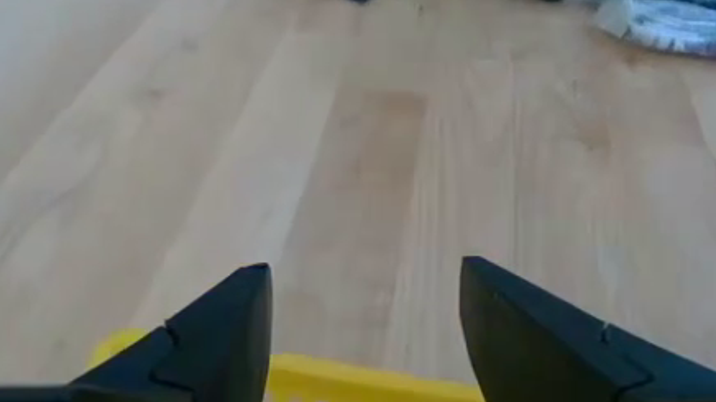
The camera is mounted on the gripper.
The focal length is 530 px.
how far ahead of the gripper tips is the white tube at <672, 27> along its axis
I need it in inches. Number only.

9.0

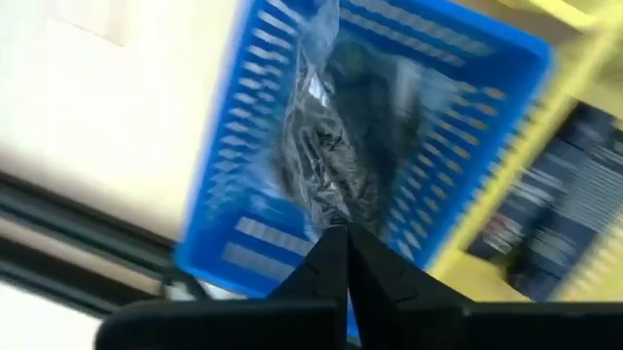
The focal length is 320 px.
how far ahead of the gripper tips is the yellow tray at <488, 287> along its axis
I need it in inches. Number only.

2.1

